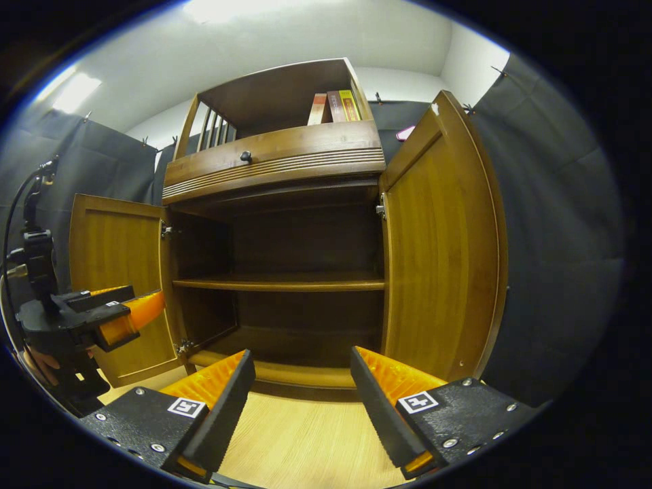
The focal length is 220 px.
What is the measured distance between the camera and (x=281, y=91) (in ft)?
2.044

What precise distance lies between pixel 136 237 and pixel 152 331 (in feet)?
0.923

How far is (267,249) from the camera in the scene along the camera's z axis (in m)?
0.829

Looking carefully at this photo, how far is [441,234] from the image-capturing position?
0.605 feet

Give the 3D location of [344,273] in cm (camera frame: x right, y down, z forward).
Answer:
(5.4, 9.2, 60.8)

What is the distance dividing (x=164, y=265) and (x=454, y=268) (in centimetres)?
62.4

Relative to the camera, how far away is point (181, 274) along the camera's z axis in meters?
0.538

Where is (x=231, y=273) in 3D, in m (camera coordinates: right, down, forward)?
(-0.356, 0.125, 0.765)

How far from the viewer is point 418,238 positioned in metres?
0.245

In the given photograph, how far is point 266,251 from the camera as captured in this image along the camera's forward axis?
2.722ft

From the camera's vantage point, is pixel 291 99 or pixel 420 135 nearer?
pixel 420 135

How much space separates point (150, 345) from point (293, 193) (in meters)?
0.572

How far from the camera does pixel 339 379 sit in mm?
459

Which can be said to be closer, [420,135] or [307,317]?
[420,135]

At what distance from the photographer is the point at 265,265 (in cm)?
82.5

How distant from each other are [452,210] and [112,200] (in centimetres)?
58.7

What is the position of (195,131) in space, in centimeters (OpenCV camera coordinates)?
(-80.0, -85.0, 103.9)

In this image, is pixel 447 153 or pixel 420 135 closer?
pixel 447 153

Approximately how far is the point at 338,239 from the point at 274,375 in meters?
0.561

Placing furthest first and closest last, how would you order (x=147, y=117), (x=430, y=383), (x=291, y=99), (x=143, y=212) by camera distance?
(x=147, y=117)
(x=291, y=99)
(x=143, y=212)
(x=430, y=383)

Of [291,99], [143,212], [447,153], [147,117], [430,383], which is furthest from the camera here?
[147,117]

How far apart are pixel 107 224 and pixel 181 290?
1.059 ft

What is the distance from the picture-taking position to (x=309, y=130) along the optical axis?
419mm
